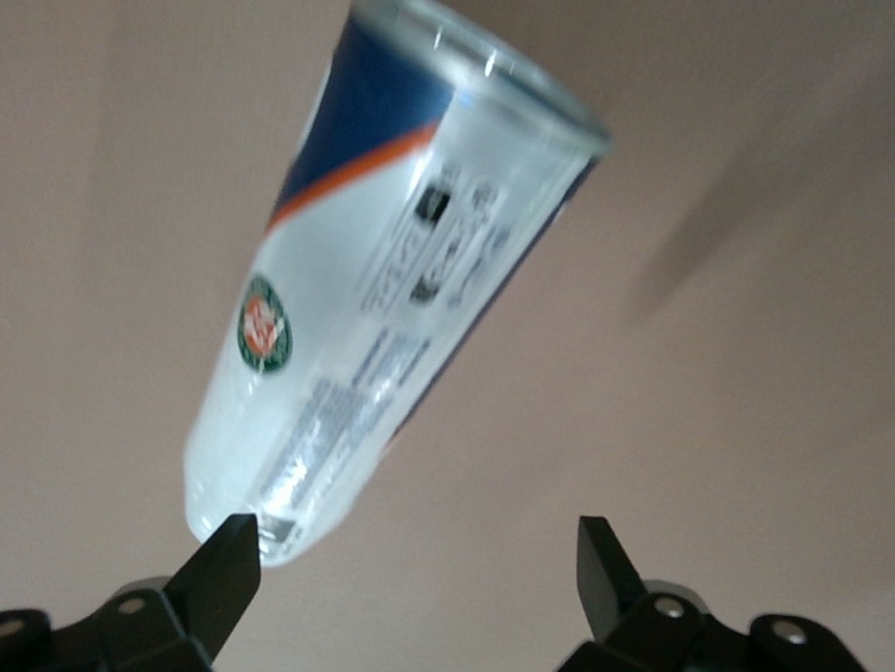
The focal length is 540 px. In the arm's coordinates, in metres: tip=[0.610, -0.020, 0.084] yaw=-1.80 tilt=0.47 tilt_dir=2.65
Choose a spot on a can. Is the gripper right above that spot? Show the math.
Can: pixel (442, 154)
Going straight down, the gripper lands at: (454, 375)
Gap right in the picture ~ 0.009 m (measured in the arm's xy plane; from this camera angle, the point appears left of the landing spot)
Gap up in the picture ~ 0.113 m
Picture right, in the arm's axes = (cos(yaw), sin(yaw)) = (cos(-1.80), sin(-1.80)) = (-0.227, -0.974)
Picture up, in the arm's axes = (-sin(yaw), cos(yaw)) = (0.974, -0.227)
Move = gap right * picture right + gap up * picture up = 0.009 * (-0.227, -0.974) + 0.113 * (0.974, -0.227) = (0.108, -0.034) m
Goal = tip + move = (0.610, -0.020) + (0.108, -0.034) = (0.718, -0.054) m
Distance to move = sqrt(0.108**2 + (-0.034)**2) = 0.113 m
Lined up (within 0.02 m)? 0.113 >= 0.02, so no
